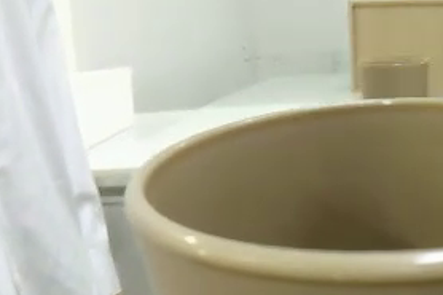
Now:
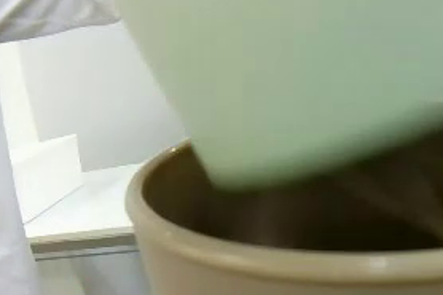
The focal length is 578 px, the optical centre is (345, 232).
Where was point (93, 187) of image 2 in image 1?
[142, 130]
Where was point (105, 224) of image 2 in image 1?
hidden
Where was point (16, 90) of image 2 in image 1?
[59, 21]
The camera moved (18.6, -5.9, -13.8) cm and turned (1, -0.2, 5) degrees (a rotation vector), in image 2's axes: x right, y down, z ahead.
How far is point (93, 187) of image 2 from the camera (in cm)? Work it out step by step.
In image 1: (142, 130)
Lens distortion: too large to triangulate
Estimated depth: about 142.6 cm
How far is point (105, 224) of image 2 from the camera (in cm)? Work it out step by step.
In image 1: hidden, so can't triangulate
Estimated depth: about 109.9 cm
